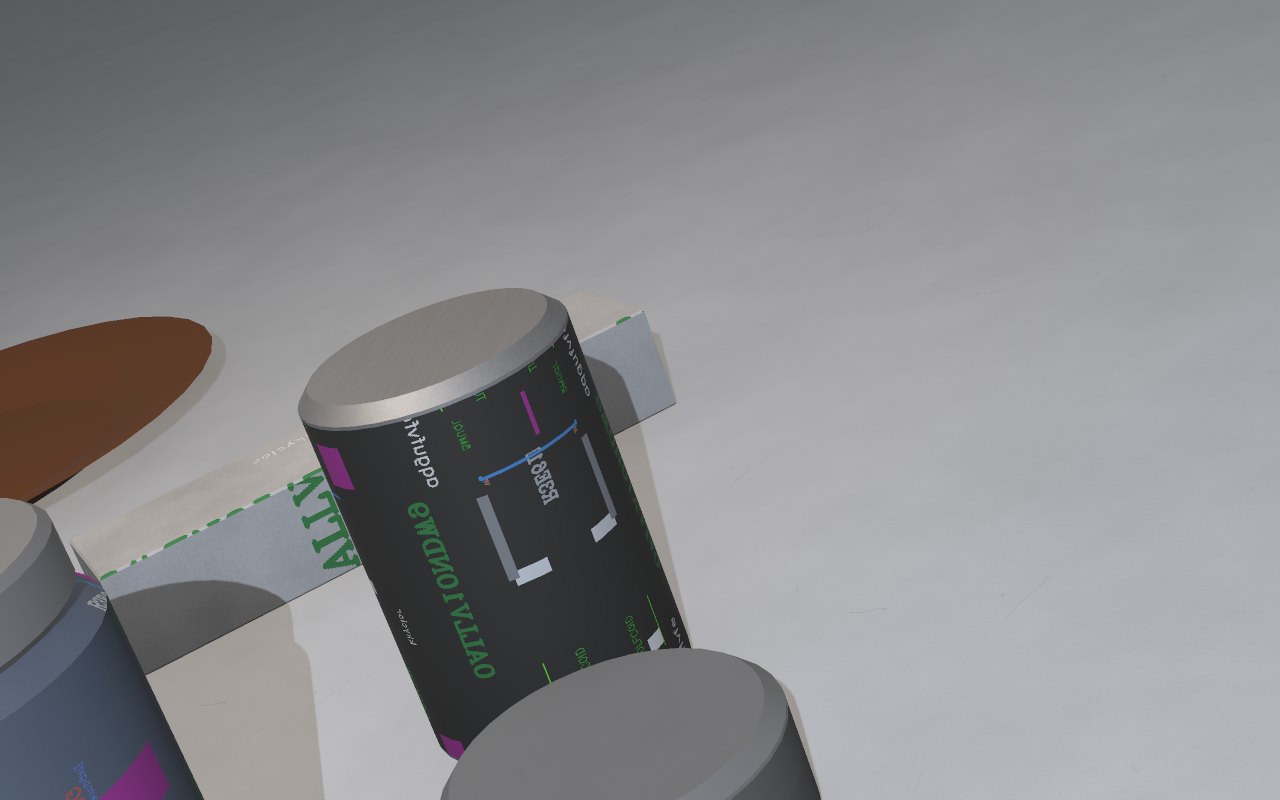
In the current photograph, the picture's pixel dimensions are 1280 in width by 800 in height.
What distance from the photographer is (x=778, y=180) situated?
0.997 meters

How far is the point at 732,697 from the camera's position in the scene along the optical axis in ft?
1.698

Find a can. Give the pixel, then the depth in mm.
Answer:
(487,503), 558 mm

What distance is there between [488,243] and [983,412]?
407 mm

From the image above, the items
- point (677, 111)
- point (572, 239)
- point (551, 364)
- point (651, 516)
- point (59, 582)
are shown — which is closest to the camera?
point (59, 582)

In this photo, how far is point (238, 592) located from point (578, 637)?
200 millimetres

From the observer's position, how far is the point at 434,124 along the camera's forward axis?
4.356 ft

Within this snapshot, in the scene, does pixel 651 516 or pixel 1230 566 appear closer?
pixel 1230 566

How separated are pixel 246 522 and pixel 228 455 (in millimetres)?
175

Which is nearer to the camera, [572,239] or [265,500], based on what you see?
[265,500]

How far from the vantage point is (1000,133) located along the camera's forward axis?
953 mm

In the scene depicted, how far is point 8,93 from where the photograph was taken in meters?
2.014

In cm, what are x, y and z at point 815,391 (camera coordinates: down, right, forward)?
(-0.3, 5.9, 76.2)

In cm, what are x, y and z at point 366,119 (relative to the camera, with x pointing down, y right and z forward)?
(-17.5, -17.0, 140.4)

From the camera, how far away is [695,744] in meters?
0.504

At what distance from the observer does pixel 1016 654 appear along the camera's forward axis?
22.17 inches

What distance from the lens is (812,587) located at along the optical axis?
0.632 meters

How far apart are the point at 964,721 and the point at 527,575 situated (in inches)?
4.48
